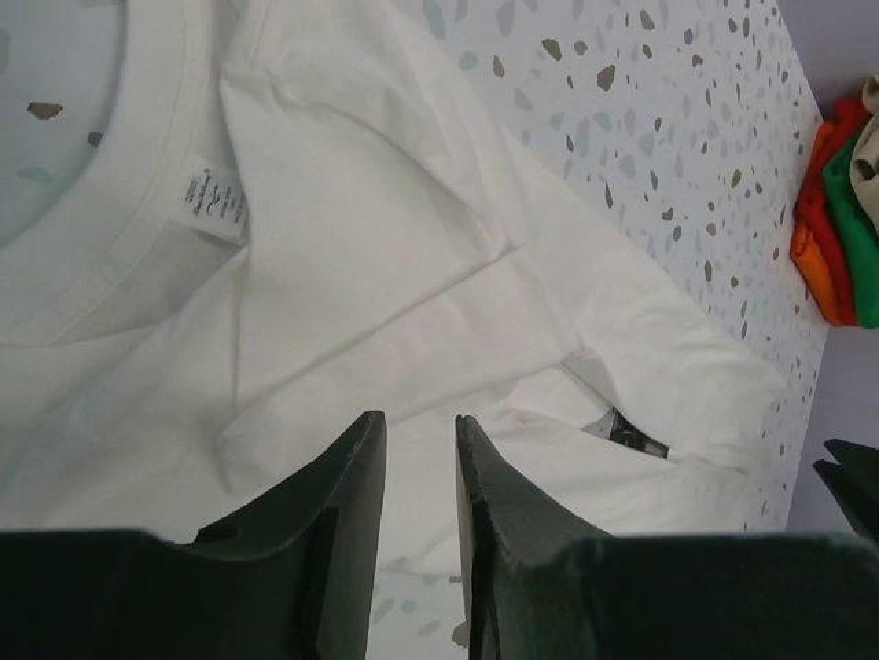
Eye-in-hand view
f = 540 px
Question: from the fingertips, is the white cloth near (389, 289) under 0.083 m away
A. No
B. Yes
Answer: A.

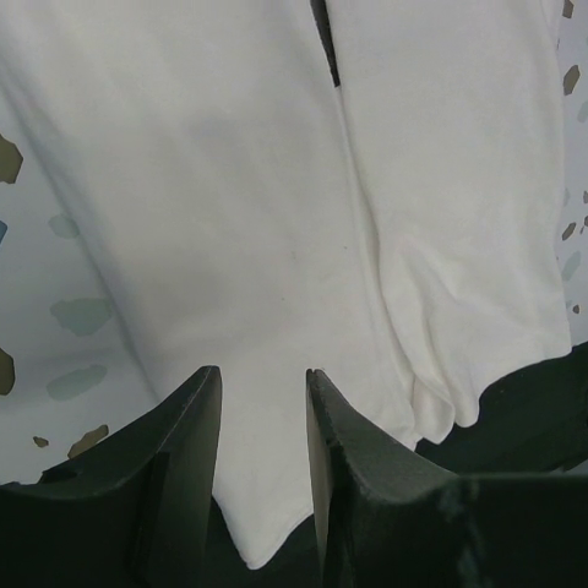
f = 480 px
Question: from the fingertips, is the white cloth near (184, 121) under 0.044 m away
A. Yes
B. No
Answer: B.

